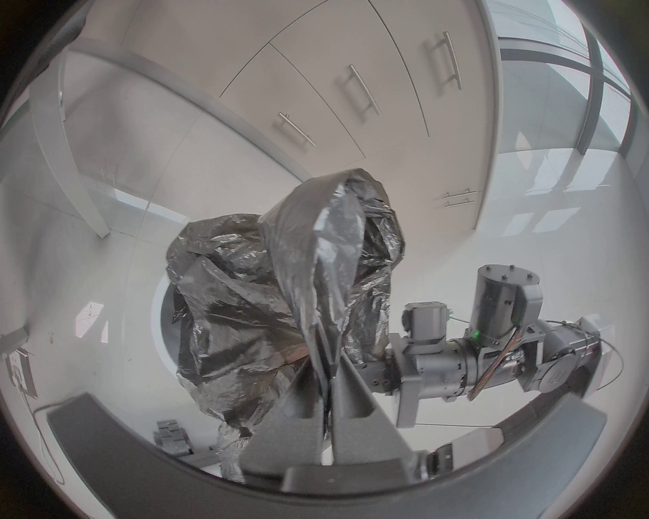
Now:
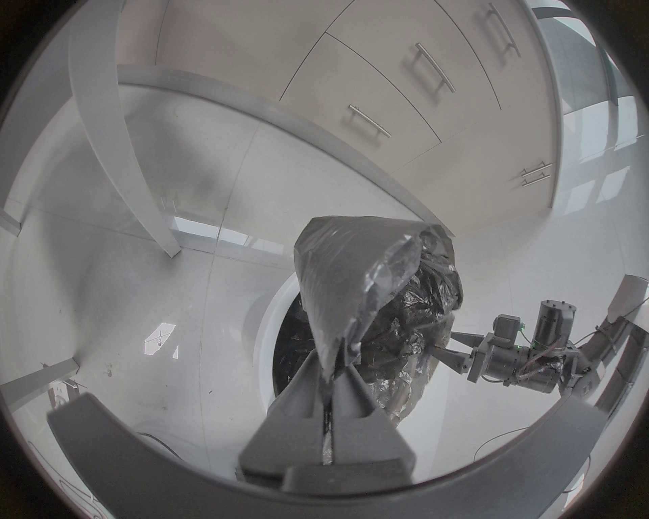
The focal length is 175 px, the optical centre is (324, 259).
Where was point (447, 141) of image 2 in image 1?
[370, 157]
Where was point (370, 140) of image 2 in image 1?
[298, 146]
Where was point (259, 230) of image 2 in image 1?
[178, 219]
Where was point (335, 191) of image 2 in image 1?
[260, 187]
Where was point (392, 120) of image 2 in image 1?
[320, 131]
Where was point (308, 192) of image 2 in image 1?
[232, 187]
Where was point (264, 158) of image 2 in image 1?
[196, 149]
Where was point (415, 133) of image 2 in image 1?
[340, 146]
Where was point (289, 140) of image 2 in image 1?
[226, 133]
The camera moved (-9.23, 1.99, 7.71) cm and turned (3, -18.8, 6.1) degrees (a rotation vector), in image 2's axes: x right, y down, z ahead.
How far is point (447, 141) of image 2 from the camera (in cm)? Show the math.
Same point in image 1: (370, 157)
Lens distortion: too large to triangulate
Depth ~ 41.6 cm
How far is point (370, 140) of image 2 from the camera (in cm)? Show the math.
Same point in image 1: (298, 146)
Lens distortion: too large to triangulate
Depth ~ 47.4 cm
